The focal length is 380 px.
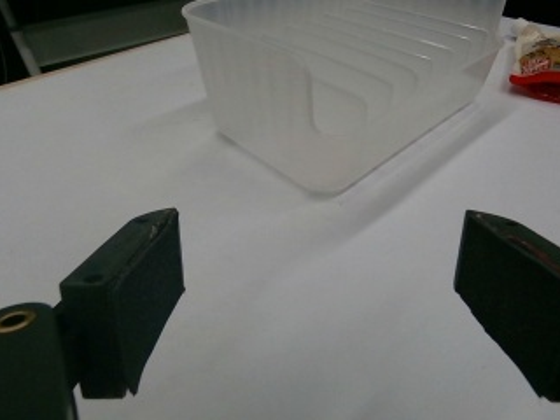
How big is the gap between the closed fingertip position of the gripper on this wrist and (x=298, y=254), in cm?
10.3

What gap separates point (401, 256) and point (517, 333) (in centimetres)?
13.7

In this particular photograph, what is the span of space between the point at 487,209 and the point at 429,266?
0.07 metres

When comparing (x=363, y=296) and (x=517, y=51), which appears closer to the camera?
(x=363, y=296)

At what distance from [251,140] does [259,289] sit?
0.11 m

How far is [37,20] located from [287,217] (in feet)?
5.39

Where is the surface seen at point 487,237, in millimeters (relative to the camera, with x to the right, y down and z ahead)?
(48, 6, 86)

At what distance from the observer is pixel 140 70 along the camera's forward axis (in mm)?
399

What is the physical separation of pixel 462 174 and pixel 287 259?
147 mm

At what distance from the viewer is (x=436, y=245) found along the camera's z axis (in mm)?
219

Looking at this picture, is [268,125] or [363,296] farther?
[268,125]

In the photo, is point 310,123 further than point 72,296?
Yes

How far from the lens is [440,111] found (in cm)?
29.3

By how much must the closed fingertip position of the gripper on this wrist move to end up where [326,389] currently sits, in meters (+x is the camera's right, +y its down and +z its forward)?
(0.009, 0.069, 0.048)

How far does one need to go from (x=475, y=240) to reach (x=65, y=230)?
0.23 m

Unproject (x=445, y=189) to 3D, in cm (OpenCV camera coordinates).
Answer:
(11.2, -1.4, 25.5)

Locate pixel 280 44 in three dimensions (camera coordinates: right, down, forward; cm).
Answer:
(0.1, -12.8, 29.5)

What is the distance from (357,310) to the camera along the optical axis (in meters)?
0.19

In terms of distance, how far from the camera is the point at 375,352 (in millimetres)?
173

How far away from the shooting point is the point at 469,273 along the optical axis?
0.09 meters

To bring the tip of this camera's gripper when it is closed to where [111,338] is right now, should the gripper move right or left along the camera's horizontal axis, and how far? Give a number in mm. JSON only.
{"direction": "left", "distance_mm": 40}

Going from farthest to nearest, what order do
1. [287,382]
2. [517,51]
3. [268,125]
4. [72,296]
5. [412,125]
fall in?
[517,51] → [412,125] → [268,125] → [287,382] → [72,296]

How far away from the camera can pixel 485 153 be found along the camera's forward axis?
0.936 feet

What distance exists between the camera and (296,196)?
251 mm

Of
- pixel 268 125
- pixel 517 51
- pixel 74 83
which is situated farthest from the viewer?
pixel 517 51

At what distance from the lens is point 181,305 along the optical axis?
19.2cm

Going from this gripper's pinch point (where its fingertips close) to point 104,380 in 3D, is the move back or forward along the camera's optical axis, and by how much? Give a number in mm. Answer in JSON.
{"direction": "back", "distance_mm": 45}
